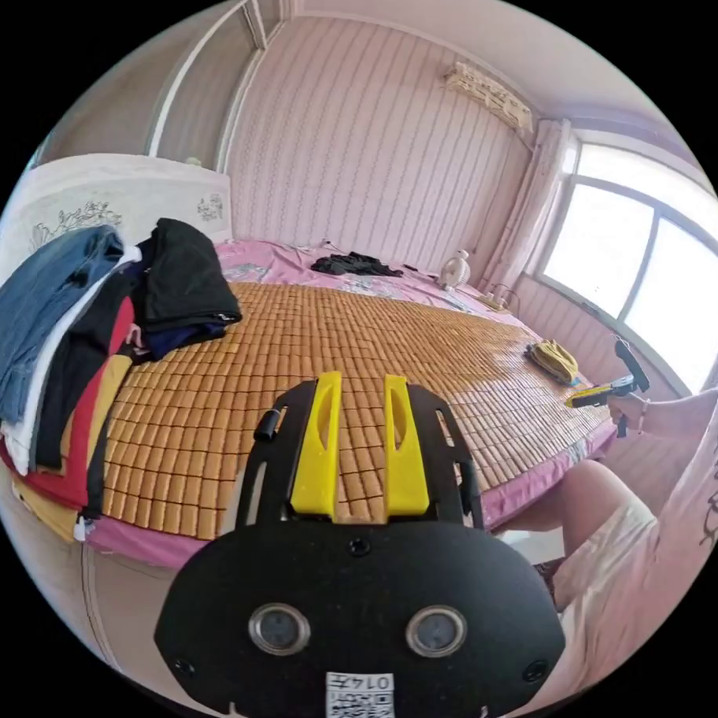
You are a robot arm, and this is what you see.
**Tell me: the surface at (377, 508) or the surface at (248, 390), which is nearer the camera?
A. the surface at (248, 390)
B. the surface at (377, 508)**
B

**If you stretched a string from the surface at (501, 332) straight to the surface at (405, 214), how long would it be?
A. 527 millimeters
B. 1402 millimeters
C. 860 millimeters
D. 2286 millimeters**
B

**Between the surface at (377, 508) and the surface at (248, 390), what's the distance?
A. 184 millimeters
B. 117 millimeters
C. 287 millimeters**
C

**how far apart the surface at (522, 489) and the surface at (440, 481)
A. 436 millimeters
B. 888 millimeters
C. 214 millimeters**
A

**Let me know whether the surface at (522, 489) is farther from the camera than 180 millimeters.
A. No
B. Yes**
B

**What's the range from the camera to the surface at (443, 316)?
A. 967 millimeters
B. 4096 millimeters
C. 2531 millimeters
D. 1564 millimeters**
A

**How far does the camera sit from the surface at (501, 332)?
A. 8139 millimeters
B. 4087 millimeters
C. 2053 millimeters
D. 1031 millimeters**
D

